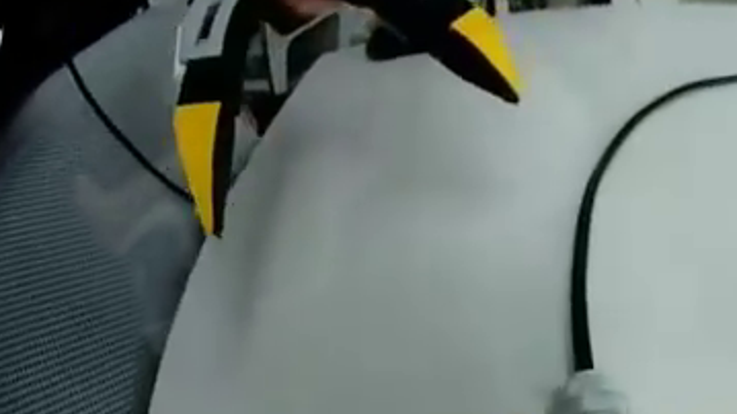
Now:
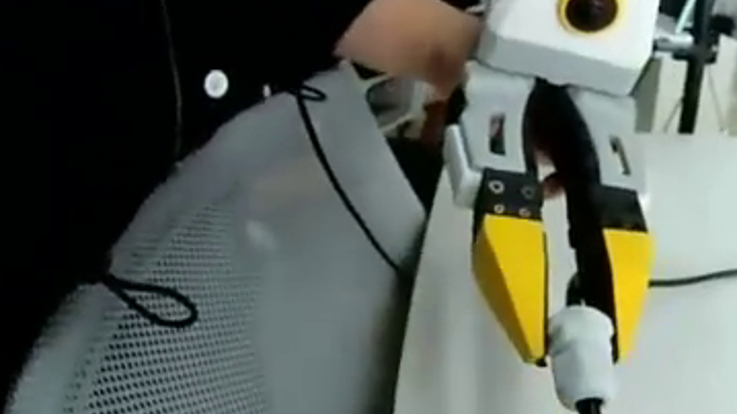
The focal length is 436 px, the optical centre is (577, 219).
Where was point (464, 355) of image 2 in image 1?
[235, 285]
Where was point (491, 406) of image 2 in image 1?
[241, 347]
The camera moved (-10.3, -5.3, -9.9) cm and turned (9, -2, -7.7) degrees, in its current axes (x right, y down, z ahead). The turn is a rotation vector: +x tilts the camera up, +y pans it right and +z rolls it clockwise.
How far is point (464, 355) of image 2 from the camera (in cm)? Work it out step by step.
In image 1: (235, 285)
Lens distortion: too large to triangulate
Depth by eye ≈ 27.4 cm
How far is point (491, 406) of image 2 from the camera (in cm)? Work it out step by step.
In image 1: (241, 347)
Lens distortion: too large to triangulate
Depth by eye ≈ 24.2 cm
